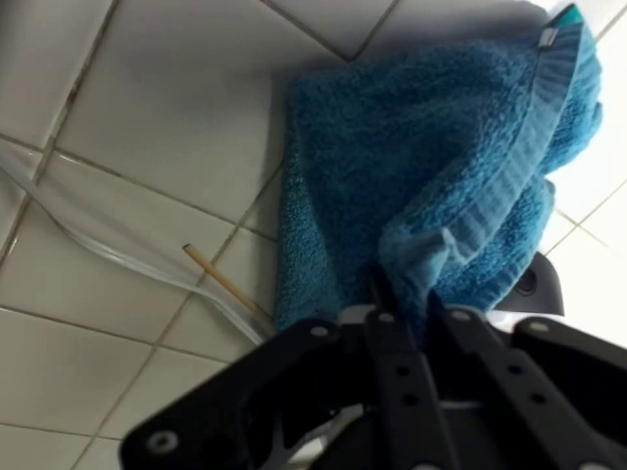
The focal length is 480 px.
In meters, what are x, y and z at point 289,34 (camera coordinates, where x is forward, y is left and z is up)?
(0.228, 0.011, 0.095)

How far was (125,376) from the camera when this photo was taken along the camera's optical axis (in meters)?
0.344

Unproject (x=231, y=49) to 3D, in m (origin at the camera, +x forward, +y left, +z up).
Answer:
(0.226, 0.039, 0.087)

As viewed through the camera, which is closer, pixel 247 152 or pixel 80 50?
pixel 80 50

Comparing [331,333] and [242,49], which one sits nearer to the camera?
[331,333]

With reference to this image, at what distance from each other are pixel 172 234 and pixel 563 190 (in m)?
0.262

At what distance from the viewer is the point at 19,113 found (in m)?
0.221

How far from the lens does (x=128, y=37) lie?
0.213m

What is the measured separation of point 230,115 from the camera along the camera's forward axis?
245 mm

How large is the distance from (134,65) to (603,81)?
26.2 cm

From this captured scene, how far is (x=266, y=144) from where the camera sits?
0.851 feet

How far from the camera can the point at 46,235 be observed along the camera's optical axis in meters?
0.262

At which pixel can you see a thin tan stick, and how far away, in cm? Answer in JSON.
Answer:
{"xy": [226, 281], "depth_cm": 31.0}

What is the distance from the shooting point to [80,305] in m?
0.297

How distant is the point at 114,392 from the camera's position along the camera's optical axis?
351 mm

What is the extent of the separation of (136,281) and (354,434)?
23.7cm

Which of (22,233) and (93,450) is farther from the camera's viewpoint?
(93,450)

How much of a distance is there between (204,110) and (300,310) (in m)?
0.124
